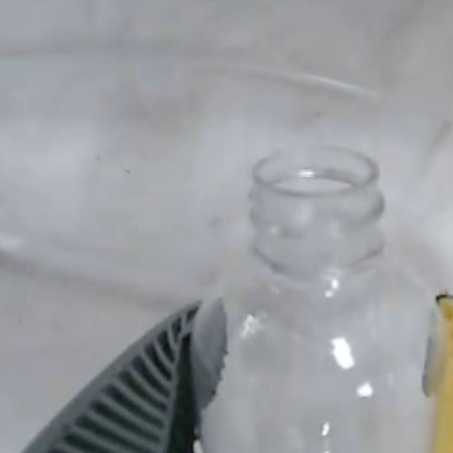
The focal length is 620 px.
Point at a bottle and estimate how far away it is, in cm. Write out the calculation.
Location: (315, 345)
Opposite edges: (192, 349), (434, 351)
Size in the image = √((434 - 192)² + (351 - 349)²) = 242 px
Actual size ≈ 5.0 cm
Depth = focal length × actual size / size in the image = 620 × 5.0 / 242 = 12.8 cm
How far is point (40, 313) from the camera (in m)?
0.15
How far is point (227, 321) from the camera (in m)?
0.13
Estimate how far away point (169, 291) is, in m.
0.14
